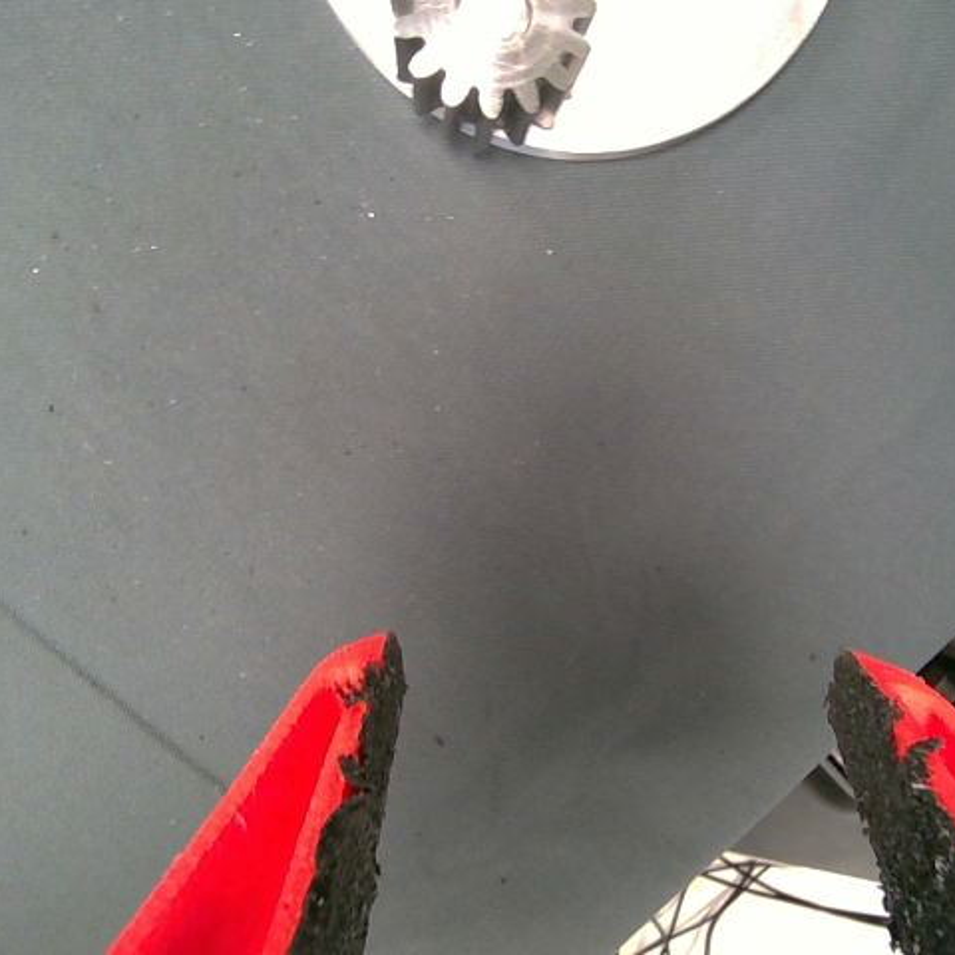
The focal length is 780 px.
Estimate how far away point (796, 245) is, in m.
0.20
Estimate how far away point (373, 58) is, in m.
0.18
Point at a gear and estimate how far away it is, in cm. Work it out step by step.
Pixel: (496, 60)
Endpoints: (402, 69), (579, 69)
Size in the image = 579 − 402 = 177 px
Physical size ≈ 3.8 cm
Distance = focal length × physical size ÷ size in the image = 780 × 3.8 ÷ 177 = 16.7 cm
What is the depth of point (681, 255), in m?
0.20
